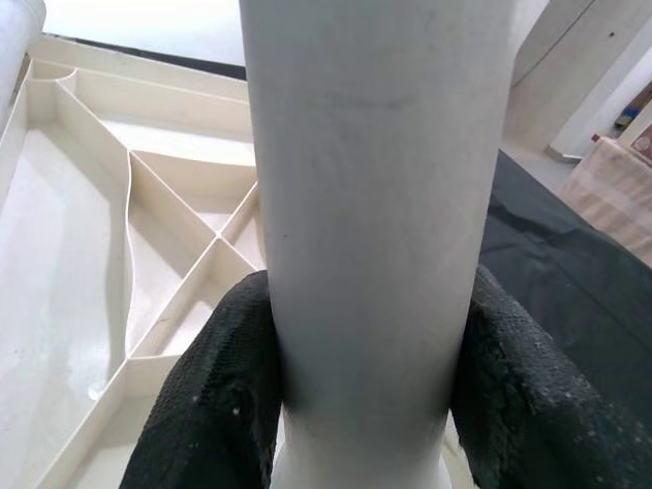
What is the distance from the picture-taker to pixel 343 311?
0.060m

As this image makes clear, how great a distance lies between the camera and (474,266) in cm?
6.4

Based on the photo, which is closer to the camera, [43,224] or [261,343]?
[261,343]

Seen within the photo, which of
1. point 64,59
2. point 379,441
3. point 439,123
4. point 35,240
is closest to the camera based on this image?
point 439,123

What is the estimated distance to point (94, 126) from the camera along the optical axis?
279 millimetres

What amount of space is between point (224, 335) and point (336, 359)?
0.060ft

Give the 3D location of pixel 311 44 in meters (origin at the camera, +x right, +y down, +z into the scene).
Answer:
(-0.002, -0.024, 0.051)

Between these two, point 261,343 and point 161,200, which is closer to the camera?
point 261,343

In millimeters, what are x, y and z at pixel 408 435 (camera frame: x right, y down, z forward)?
(15, 34, 74)

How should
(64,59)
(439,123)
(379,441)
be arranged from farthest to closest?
1. (64,59)
2. (379,441)
3. (439,123)

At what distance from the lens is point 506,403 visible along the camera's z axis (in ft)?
0.197

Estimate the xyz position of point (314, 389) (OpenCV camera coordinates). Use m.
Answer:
(-0.002, 0.024, 0.071)

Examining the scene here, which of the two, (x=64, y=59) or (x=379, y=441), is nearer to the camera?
(x=379, y=441)

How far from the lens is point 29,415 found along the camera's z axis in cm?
15.8

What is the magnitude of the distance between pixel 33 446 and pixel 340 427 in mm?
138

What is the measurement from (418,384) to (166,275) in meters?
0.193

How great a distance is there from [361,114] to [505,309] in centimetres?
4.0

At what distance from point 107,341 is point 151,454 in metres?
0.155

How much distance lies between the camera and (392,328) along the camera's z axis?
0.200 feet

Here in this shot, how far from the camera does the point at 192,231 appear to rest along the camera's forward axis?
0.821 feet

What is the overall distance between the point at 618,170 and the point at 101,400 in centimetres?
140.3

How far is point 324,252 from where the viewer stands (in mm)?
58

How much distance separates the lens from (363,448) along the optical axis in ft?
0.246
